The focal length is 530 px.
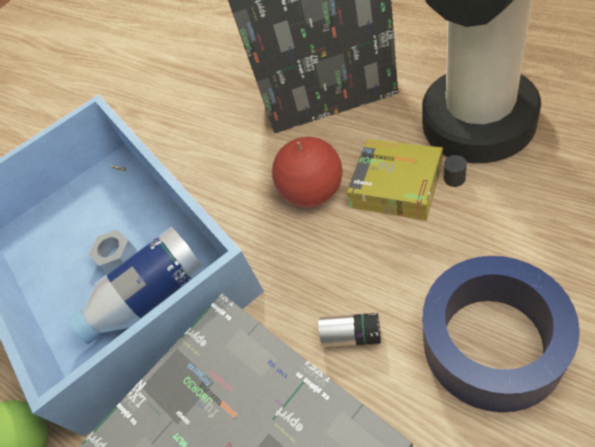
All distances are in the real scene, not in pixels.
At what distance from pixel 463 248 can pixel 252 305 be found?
0.665ft

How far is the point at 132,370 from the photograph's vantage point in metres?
0.450

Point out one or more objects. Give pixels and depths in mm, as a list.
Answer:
- battery [350, 330]: 441 mm
- box [395, 179]: 515 mm
- cap [455, 170]: 511 mm

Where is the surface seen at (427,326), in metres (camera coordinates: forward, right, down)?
(0.405, 0.099, 0.078)

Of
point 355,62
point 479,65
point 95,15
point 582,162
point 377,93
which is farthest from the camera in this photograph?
point 95,15

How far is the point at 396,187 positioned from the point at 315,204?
80 millimetres

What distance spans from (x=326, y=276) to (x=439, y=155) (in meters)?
0.161

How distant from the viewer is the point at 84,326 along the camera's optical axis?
479mm

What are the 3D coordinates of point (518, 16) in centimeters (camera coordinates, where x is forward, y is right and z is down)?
(43.0, 17.8, -16.7)

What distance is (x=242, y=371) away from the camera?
411 mm

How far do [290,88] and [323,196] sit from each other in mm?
137

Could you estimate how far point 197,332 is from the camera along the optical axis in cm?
43.7

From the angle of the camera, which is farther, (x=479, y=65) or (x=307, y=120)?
(x=307, y=120)

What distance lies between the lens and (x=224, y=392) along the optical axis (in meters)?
0.404

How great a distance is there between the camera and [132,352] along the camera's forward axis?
1.431ft

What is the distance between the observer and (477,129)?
51.9cm

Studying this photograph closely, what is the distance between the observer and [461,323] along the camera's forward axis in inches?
17.73

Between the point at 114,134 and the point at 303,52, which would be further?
the point at 114,134
